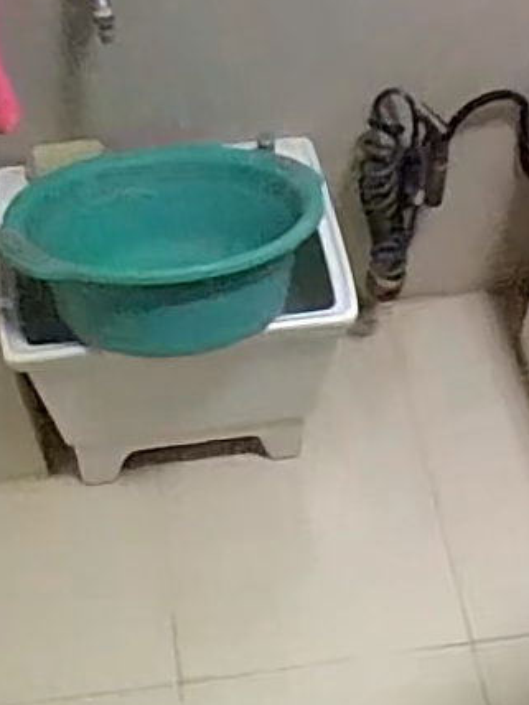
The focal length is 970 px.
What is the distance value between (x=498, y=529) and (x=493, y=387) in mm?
218

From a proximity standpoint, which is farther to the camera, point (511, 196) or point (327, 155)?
point (511, 196)

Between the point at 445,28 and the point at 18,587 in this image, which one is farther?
the point at 18,587

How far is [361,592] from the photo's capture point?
52.71 inches

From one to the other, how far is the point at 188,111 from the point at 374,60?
21.7 centimetres

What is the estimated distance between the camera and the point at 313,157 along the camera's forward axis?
112.1 centimetres

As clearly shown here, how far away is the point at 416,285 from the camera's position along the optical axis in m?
1.508

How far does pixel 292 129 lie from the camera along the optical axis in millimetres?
1185

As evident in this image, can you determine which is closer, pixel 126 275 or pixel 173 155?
pixel 126 275

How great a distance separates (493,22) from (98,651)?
0.909 meters

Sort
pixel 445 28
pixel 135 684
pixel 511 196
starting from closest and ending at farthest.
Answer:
pixel 445 28
pixel 135 684
pixel 511 196

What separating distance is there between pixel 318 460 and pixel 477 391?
26.5cm

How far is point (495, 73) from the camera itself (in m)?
1.193

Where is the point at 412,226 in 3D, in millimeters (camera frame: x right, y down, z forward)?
(207, -174, 1366)

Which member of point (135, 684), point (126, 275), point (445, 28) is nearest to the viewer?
point (126, 275)

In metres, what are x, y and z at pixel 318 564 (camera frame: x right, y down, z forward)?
(0.077, 0.300, 1.358)

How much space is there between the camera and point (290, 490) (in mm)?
1399

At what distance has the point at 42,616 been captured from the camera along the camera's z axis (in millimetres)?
1271

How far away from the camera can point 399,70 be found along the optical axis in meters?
1.132

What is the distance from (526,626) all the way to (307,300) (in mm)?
560

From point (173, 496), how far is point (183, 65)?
607mm

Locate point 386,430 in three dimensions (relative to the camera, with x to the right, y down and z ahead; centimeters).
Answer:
(18.1, 11.7, 143.6)

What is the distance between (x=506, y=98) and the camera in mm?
1245
